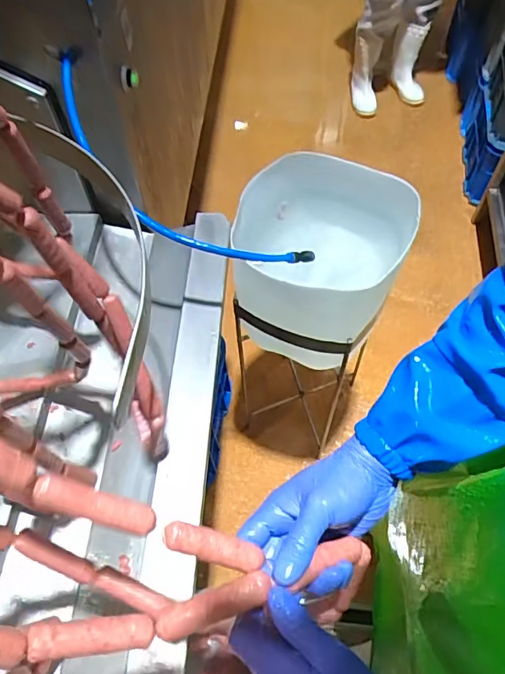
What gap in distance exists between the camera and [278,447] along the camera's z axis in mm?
1378

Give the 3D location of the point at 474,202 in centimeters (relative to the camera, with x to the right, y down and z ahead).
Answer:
(77.9, -47.2, 175.4)

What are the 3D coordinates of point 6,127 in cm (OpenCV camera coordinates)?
(-25.0, -21.2, 50.5)

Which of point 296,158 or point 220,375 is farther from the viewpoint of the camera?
point 220,375

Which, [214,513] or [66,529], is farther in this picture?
[214,513]

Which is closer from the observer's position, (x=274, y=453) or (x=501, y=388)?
(x=501, y=388)

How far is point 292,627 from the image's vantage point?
34.3 cm

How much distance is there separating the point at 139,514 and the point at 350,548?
0.177 meters

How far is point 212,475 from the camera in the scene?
133.9cm

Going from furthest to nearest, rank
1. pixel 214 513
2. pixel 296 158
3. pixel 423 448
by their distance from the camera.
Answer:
1. pixel 214 513
2. pixel 296 158
3. pixel 423 448

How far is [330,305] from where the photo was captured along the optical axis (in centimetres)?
77.9

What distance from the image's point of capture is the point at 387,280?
0.767 meters

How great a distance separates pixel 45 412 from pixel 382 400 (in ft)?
1.938

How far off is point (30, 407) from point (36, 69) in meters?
0.517

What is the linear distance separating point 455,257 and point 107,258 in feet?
4.035

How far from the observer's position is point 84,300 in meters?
0.584

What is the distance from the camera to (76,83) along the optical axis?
784 millimetres

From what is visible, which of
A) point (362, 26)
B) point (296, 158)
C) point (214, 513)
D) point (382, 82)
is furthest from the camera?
point (382, 82)

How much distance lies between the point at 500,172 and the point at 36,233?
4.957 ft

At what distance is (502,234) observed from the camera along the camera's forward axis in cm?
162.5

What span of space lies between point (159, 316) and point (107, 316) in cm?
32.6

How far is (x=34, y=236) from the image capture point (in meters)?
0.472

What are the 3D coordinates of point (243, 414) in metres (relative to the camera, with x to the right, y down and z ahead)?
(-0.026, 0.216, 1.393)
